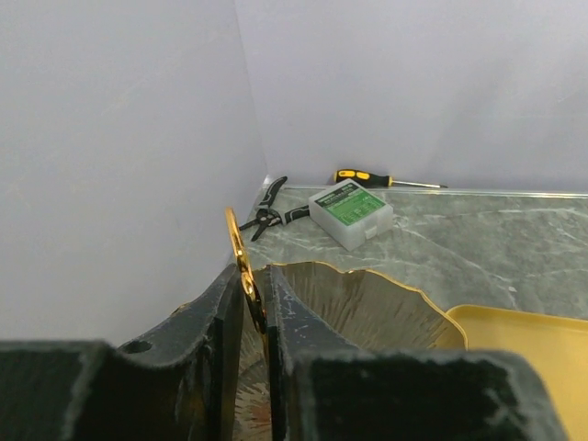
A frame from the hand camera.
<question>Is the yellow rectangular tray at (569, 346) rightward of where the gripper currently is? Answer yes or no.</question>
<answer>Yes.</answer>
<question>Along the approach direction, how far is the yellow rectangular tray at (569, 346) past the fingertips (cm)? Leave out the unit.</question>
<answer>8.7</answer>
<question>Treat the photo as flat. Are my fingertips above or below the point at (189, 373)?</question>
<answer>Above.</answer>
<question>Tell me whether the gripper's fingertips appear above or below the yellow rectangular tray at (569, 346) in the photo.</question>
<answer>Above.</answer>
